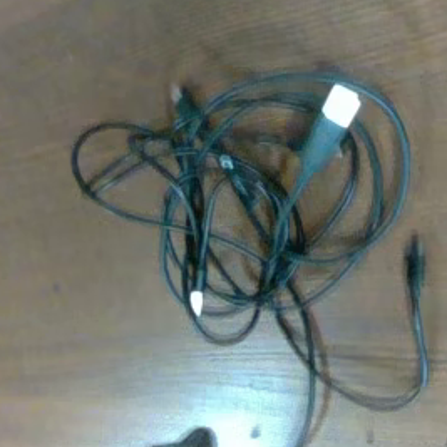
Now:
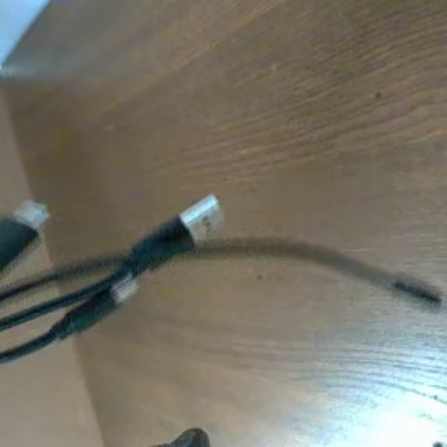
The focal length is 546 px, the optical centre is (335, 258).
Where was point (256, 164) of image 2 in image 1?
[52, 163]
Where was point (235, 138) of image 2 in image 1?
[25, 135]
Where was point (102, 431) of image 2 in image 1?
out of view
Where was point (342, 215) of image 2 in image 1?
[149, 210]
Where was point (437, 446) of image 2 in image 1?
[254, 434]
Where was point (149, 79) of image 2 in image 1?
out of view
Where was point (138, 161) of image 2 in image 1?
out of view
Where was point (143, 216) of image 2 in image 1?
out of view
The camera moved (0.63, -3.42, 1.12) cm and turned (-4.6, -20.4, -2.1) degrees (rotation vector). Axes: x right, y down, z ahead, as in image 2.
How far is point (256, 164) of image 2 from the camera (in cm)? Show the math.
Same point in image 1: (52, 163)
Lens distortion: small
Without the rotation = (52, 163) rotated by (4.6, 20.4, 2.1) degrees = (269, 123)
Parallax in y = 123 - 164 = -41 px
Pixels from centre = 123 - 258 = -135 px
Depth = (focal length · move down - pixels from centre · move ahead) / parallax = (546 · (-3.42) - (-135) · 1.12) / (-41) = (-1867.32 - (-151.2)) / (-41) = -1716.12 / (-41) = 41.9 cm
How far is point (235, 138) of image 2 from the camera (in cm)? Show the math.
Same point in image 1: (25, 135)
Lens distortion: small
Without the rotation = (25, 135) rotated by (4.6, 20.4, 2.1) degrees = (248, 98)
Parallax in y = 98 - 138 = -40 px
Pixels from centre = 98 - 258 = -160 px
Depth = (focal length · move down - pixels from centre · move ahead) / parallax = (546 · (-3.42) - (-160) · 1.12) / (-40) = (-1867.32 - (-179.2)) / (-40) = -1688.12 / (-40) = 42.2 cm
